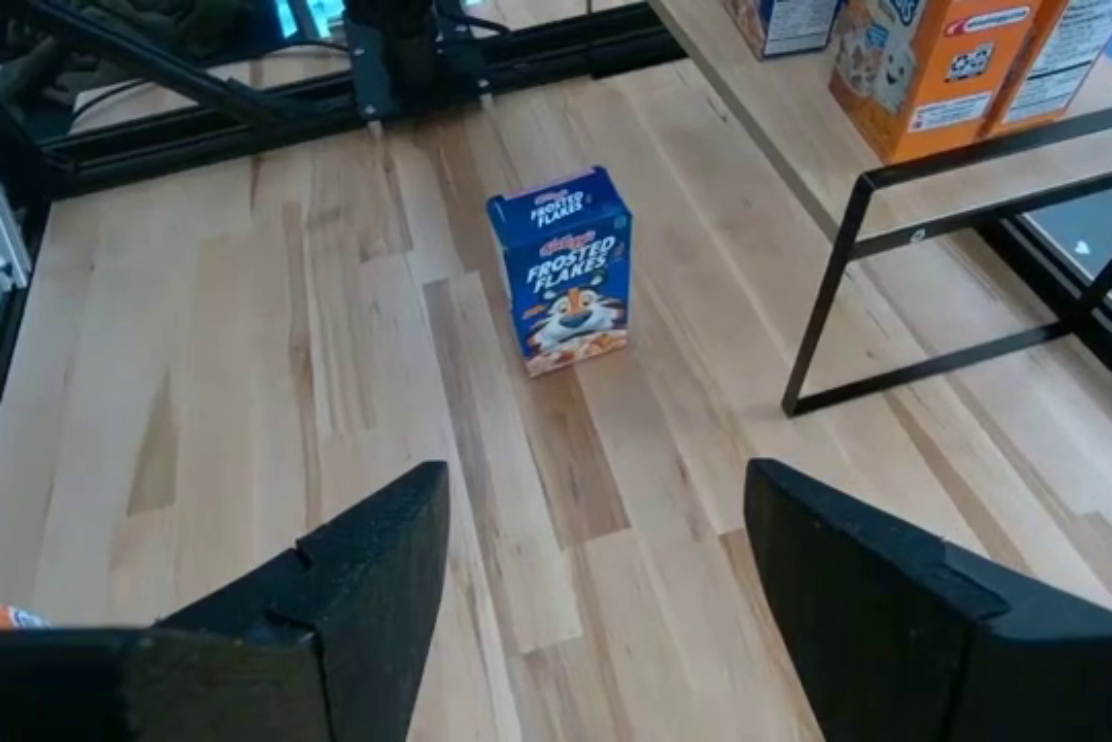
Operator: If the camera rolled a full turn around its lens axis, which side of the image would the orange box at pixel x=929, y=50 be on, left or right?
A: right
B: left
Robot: A
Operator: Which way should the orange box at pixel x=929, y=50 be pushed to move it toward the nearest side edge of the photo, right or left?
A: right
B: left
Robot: A
